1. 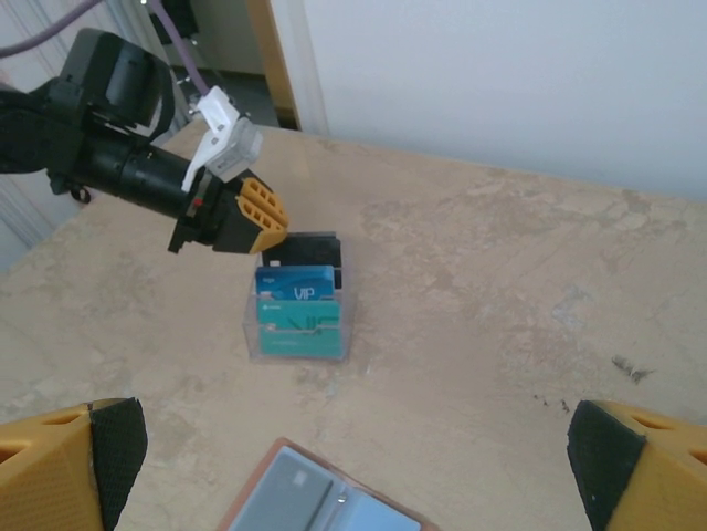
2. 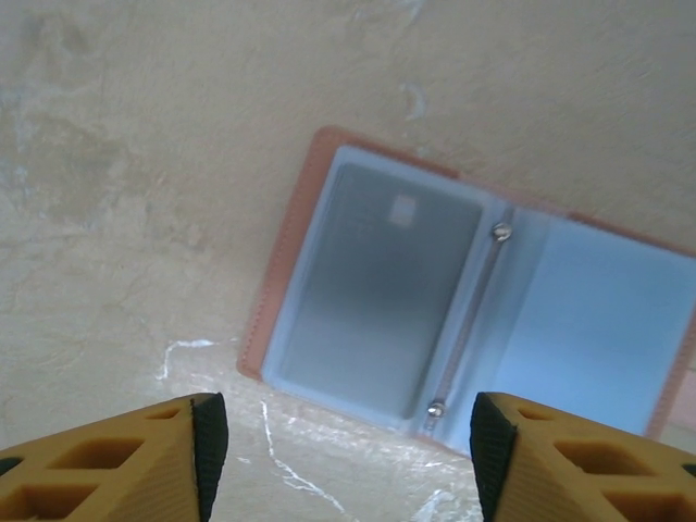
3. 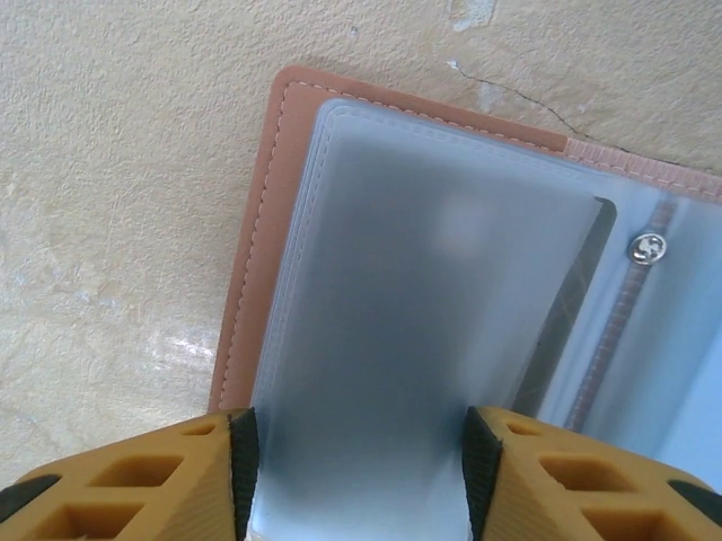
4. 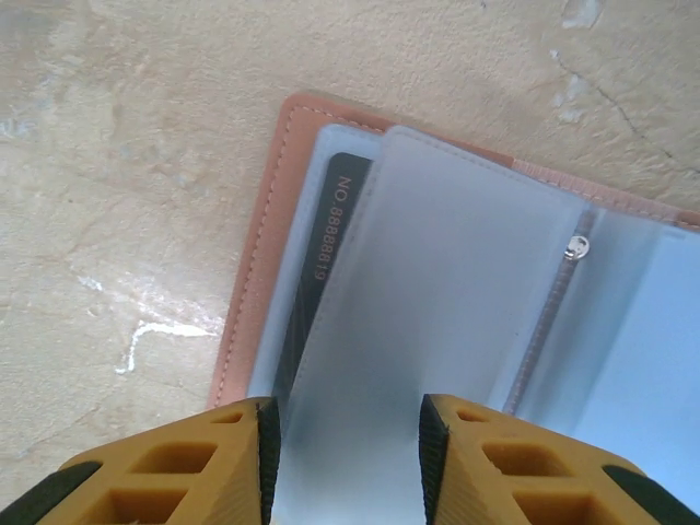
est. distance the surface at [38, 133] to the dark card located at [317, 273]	8.3 centimetres
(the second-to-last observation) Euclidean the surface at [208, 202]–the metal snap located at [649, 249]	9.1 centimetres
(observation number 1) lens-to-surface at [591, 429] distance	8.6 centimetres
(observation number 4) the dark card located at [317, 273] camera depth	10.4 centimetres
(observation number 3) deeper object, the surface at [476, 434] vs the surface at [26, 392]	the surface at [26, 392]
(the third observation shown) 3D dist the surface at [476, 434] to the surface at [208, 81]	9.0 centimetres
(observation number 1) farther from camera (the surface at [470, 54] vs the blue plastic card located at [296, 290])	the surface at [470, 54]
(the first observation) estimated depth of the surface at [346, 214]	60.7 centimetres
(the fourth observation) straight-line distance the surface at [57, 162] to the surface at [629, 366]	15.9 centimetres
